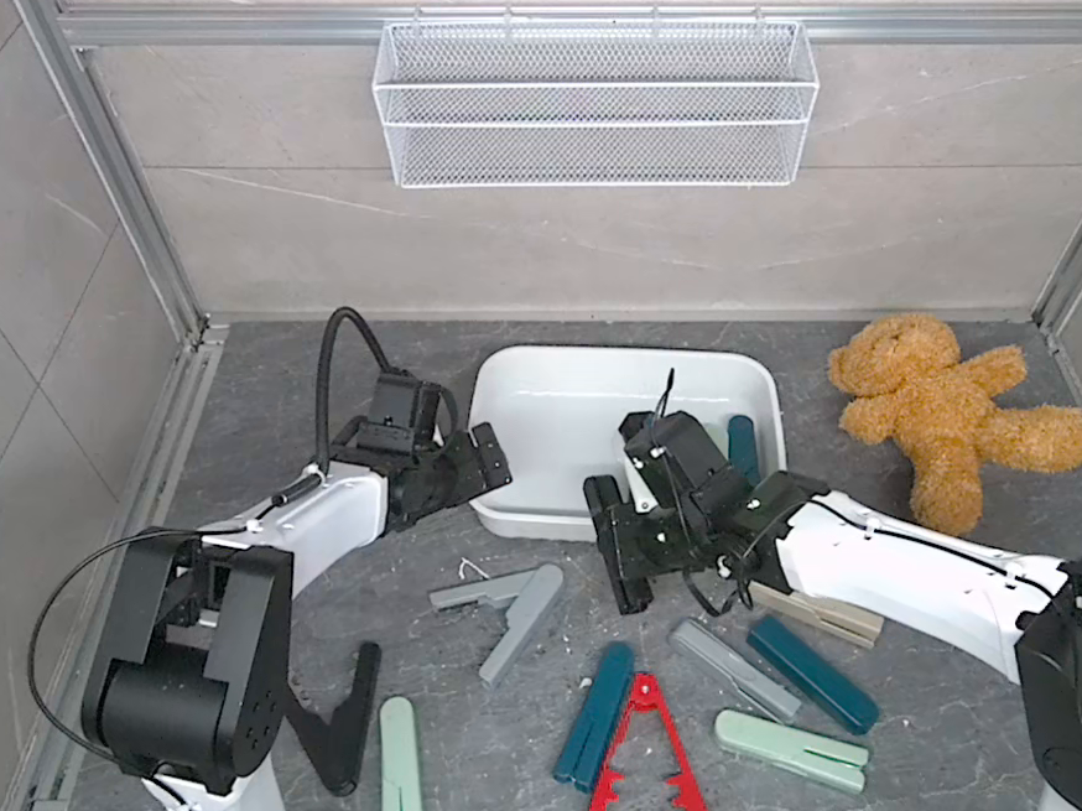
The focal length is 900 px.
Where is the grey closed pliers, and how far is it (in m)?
(754, 681), 0.874 m
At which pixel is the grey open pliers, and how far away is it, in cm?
(526, 596), 94.8 cm
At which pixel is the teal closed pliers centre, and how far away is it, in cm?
(586, 755), 84.2 cm
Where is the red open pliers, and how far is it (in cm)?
(645, 693), 87.6 cm
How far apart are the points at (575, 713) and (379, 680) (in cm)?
20.1
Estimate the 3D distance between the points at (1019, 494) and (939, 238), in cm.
34.6
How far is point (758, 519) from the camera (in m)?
0.645
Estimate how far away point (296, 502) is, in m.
0.609
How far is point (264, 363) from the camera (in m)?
1.190
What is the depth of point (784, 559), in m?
0.628
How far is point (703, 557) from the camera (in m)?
0.675
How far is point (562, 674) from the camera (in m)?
0.916
